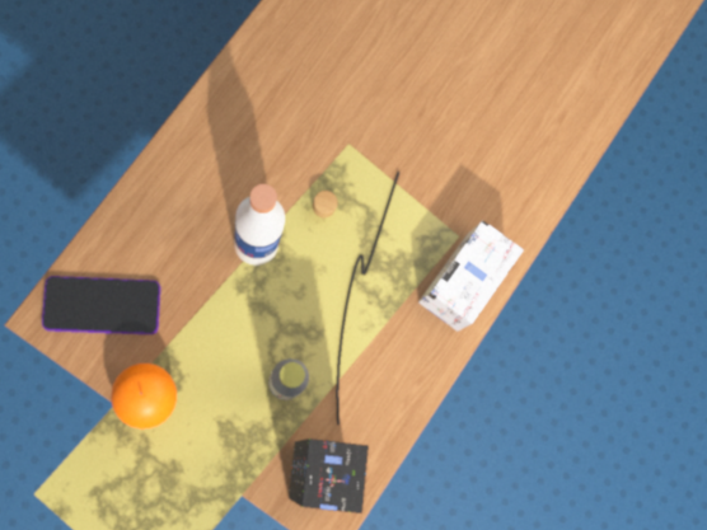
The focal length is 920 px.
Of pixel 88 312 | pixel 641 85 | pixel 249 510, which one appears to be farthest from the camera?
pixel 249 510

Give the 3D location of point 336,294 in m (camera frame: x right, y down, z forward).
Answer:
(-0.024, 0.040, 1.254)

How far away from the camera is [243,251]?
1.19m

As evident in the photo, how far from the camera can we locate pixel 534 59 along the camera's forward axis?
4.489ft

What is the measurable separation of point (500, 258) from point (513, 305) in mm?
865

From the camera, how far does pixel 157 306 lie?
47.60 inches

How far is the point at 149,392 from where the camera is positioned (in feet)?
3.67

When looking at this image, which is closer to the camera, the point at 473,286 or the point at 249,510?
the point at 473,286

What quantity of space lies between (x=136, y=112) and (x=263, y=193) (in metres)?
1.10

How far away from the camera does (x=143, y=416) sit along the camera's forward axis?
1119mm

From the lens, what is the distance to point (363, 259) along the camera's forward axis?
126.4 cm

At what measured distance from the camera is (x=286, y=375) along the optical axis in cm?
110.2

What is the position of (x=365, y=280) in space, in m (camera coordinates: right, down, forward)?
(0.016, 0.021, 1.264)

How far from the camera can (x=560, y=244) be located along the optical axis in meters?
2.10

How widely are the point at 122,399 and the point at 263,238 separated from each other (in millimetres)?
265

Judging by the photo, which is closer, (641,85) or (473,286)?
(473,286)

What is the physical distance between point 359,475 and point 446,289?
299 mm

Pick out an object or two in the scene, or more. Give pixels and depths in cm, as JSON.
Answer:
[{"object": "cylinder", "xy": [324, 203], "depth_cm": 125.3}, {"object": "box", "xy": [328, 475], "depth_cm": 100.3}, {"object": "bottle", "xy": [258, 225], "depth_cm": 108.3}]
